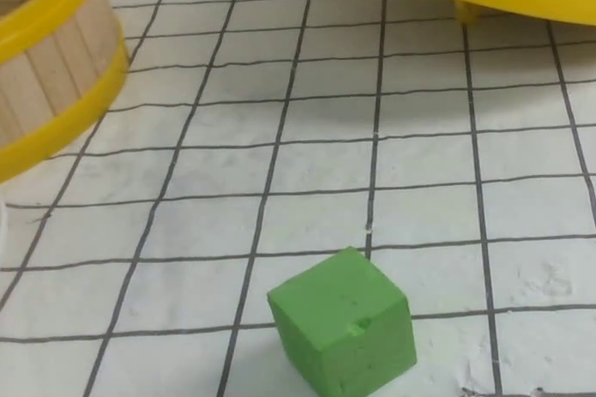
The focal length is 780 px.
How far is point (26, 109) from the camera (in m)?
0.349
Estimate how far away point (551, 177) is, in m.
0.326
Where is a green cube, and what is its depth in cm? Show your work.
Position in the image: (338, 304)
Opposite edges: (309, 269), (384, 384)
Apparent span = √((384 − 309)² + (384 − 269)²) = 137 px
Real span ≈ 4.4 cm
Distance = focal length × real span / apparent span = 780 × 4.4 / 137 = 25.1 cm
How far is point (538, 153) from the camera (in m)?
0.340
